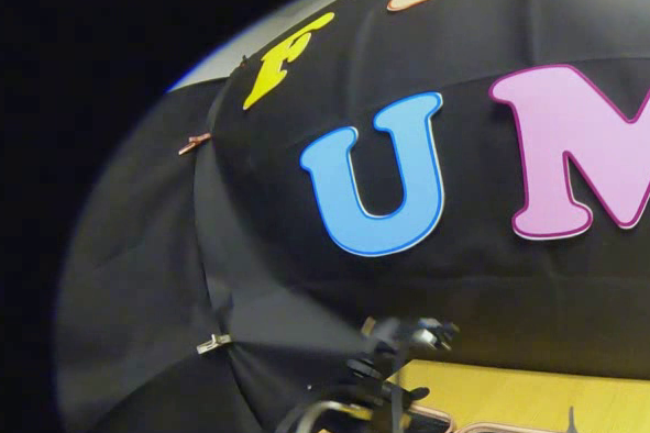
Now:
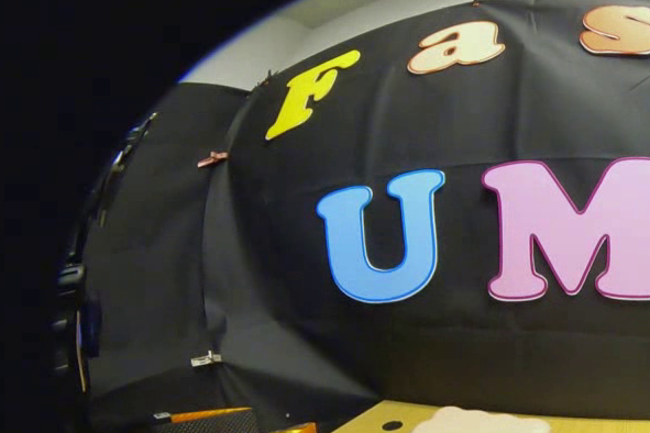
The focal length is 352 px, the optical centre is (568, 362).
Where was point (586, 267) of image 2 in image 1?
[645, 192]
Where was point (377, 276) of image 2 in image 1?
[376, 224]
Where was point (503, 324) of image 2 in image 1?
[536, 270]
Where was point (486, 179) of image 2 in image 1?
[496, 92]
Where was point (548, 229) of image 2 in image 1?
[587, 144]
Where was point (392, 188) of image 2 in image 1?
[379, 122]
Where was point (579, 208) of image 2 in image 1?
[628, 115]
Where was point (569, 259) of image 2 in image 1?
[620, 182]
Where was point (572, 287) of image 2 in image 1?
[627, 218]
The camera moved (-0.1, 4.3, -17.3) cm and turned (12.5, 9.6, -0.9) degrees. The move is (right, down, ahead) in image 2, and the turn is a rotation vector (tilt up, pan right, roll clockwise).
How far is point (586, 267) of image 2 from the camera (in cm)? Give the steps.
Match in image 1: (645, 192)
Lens distortion: too large to triangulate
Estimated depth ≈ 64.9 cm
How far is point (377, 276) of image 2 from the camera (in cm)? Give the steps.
Match in image 1: (376, 224)
Lens distortion: too large to triangulate
Estimated depth ≈ 68.3 cm
